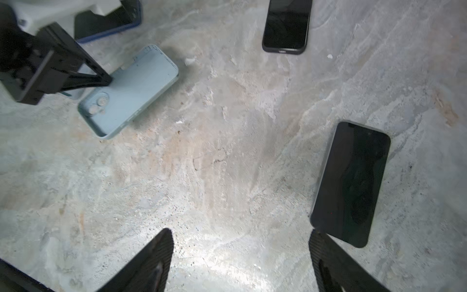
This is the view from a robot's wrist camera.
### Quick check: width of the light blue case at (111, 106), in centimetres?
7.8 cm.

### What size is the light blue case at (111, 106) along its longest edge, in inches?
6.0 in.

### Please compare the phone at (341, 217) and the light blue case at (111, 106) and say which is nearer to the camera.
The phone.

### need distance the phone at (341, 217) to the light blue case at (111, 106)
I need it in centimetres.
35.8 cm.

